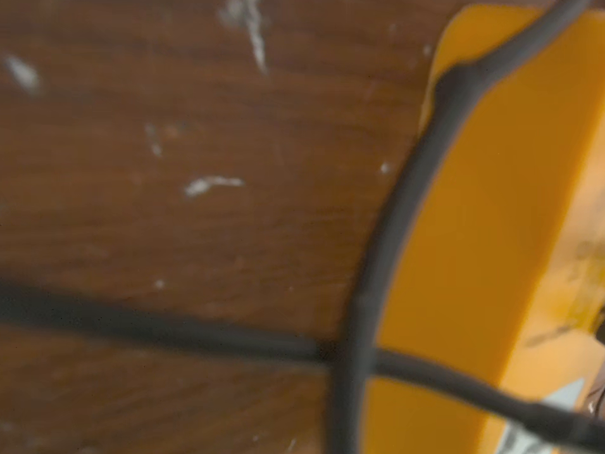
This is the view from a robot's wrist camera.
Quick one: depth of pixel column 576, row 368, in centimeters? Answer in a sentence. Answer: From the lens, pixel column 576, row 368 is about 9.1 cm away.
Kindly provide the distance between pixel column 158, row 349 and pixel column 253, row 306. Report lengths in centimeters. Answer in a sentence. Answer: The distance from pixel column 158, row 349 to pixel column 253, row 306 is 1.7 cm.
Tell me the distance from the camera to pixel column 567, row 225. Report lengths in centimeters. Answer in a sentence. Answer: Pixel column 567, row 225 is at a depth of 6.9 cm.
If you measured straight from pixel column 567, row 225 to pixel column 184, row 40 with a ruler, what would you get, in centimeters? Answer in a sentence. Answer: Pixel column 184, row 40 lies at a distance from pixel column 567, row 225 of about 6.4 cm.
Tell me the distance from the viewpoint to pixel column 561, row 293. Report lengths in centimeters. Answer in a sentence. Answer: The distance between the lens and pixel column 561, row 293 is 7.6 cm.
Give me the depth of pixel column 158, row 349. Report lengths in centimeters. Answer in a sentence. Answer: The picture puts pixel column 158, row 349 at a depth of 6.5 cm.
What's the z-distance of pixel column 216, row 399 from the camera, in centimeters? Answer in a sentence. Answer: Measured from the camera, pixel column 216, row 399 is 7.7 cm away.
